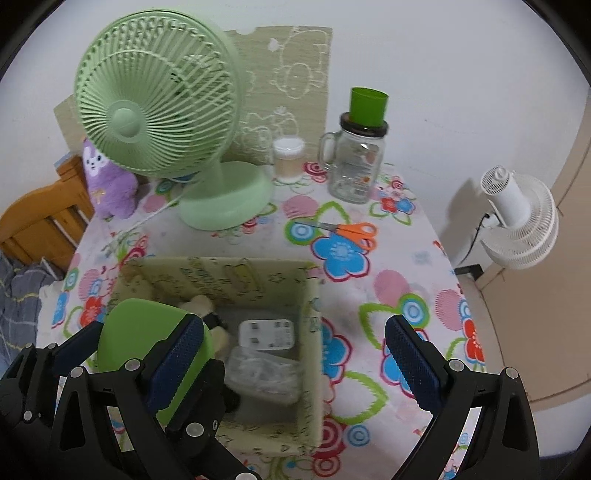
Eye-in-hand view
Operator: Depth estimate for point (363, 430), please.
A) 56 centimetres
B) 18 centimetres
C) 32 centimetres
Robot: B)
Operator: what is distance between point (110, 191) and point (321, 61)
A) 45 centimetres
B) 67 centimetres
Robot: A)
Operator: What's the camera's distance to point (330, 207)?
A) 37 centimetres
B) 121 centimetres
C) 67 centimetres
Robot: A)
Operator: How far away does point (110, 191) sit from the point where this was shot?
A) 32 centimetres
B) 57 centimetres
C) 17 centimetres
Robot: A)
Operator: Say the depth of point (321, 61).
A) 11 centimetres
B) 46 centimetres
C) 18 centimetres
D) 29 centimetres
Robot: D)
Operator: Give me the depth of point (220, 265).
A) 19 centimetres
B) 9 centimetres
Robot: A)
